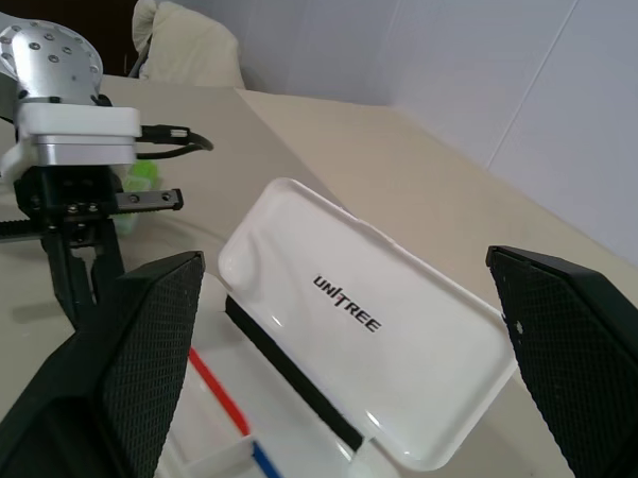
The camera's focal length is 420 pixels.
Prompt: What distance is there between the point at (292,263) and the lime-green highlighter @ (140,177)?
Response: 21.9 cm

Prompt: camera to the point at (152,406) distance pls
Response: 7.0 cm

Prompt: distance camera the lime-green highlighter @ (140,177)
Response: 40.2 cm

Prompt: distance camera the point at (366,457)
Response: 23.0 cm

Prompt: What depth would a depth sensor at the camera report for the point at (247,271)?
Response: 28.1 cm

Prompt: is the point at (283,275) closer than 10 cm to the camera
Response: No

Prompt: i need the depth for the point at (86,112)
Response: 18.9 cm

